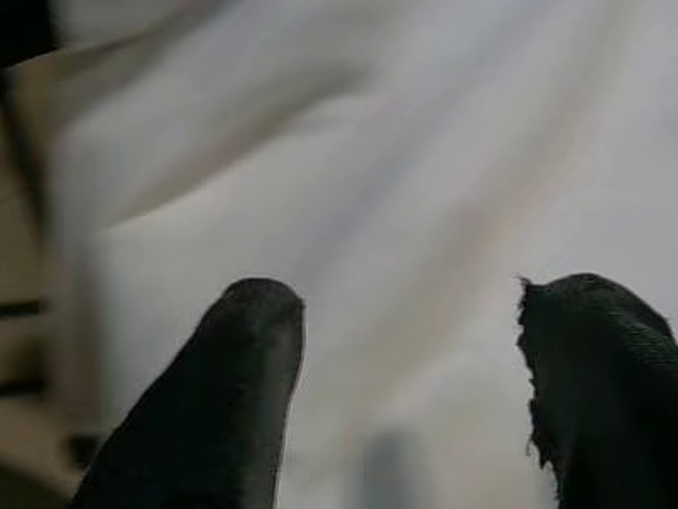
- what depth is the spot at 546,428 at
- That's 9.0 cm.
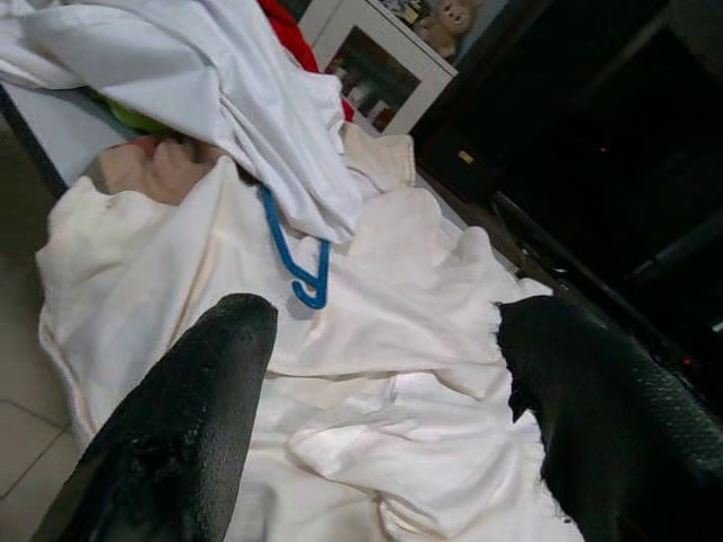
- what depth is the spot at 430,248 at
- That's 49.0 cm.
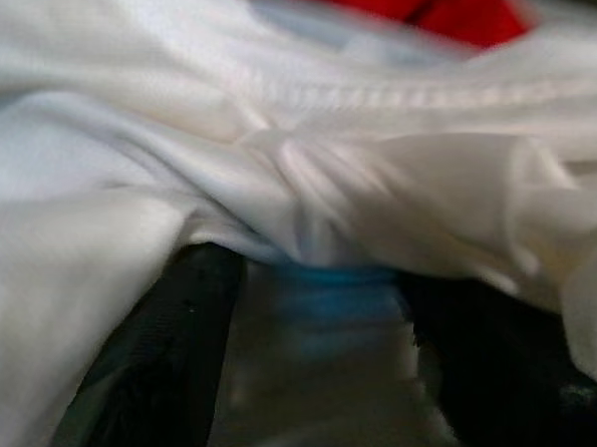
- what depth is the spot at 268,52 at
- That's 10.7 cm.
